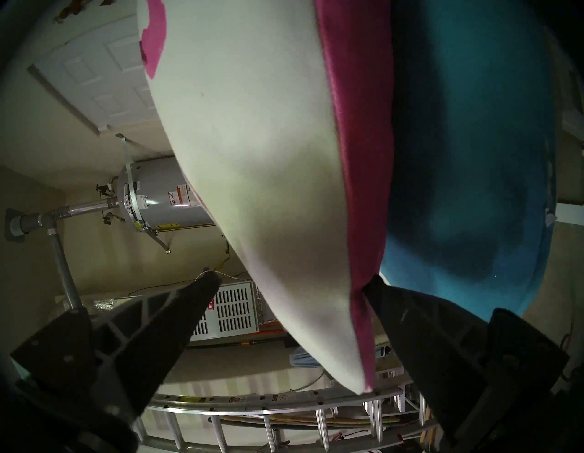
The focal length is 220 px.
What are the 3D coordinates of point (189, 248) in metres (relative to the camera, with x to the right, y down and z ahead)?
(-1.020, 0.243, 2.205)

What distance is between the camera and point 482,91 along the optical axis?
0.08 m

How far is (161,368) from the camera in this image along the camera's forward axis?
0.07 metres

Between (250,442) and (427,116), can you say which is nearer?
(427,116)

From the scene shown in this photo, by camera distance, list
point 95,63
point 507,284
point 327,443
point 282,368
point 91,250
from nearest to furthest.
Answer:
point 507,284 → point 95,63 → point 327,443 → point 282,368 → point 91,250

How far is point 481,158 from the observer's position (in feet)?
0.29

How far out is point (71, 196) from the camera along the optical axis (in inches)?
81.60

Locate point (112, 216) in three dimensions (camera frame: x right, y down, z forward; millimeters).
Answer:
(-1823, -82, 2064)

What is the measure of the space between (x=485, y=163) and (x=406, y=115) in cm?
4.8

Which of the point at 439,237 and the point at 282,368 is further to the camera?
the point at 282,368

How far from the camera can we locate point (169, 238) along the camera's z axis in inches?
86.12

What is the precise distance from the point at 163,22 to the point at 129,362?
118 mm

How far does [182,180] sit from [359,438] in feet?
7.21

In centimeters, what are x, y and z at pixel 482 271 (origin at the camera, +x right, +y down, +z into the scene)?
(9.7, 2.4, 9.8)

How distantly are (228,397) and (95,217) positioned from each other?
223.2 cm

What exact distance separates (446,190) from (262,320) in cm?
169.5

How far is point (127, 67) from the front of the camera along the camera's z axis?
37.64 inches

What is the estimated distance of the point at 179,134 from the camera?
9.9 cm

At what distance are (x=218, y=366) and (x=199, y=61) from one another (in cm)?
193.3

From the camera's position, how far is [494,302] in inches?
3.87

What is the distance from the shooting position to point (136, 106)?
1270mm

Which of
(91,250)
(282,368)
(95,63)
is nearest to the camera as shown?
(95,63)

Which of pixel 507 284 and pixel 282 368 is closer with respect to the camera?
pixel 507 284
